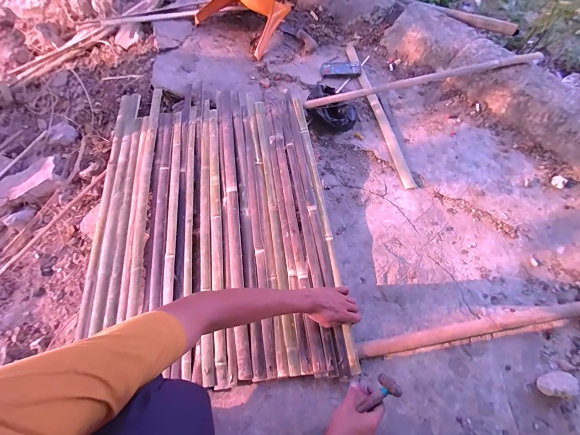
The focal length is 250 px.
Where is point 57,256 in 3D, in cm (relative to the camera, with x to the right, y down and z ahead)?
(-76.4, 12.7, 83.6)

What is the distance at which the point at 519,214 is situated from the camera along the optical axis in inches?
31.90

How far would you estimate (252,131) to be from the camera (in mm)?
911

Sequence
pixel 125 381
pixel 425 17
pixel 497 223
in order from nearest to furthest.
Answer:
pixel 125 381 → pixel 497 223 → pixel 425 17

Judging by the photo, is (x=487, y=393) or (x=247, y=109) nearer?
(x=487, y=393)

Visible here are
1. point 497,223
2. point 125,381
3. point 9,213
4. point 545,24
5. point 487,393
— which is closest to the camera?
point 125,381

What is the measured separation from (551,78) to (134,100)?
1.566 meters

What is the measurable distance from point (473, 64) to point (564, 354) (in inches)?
40.03

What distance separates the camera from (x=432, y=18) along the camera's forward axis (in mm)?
1113

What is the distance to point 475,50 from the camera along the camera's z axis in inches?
40.02

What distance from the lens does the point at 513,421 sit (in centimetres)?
59.0

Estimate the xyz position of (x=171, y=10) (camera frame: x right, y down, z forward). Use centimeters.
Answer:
(-59.2, -103.6, 127.4)

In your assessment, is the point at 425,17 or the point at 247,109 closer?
the point at 247,109

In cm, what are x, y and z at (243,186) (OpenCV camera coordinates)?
(-14.8, -9.9, 81.3)

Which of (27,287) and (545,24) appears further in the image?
(545,24)

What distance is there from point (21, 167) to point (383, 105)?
1.461m

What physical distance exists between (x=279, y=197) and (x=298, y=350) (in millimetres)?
427

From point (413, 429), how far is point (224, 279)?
57.3 centimetres

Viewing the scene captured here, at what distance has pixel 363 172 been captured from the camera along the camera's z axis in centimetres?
89.9

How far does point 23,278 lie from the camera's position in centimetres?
82.5

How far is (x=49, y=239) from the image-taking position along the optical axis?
86.6 centimetres

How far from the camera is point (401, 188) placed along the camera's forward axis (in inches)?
34.08

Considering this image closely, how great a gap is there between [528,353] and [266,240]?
741 mm
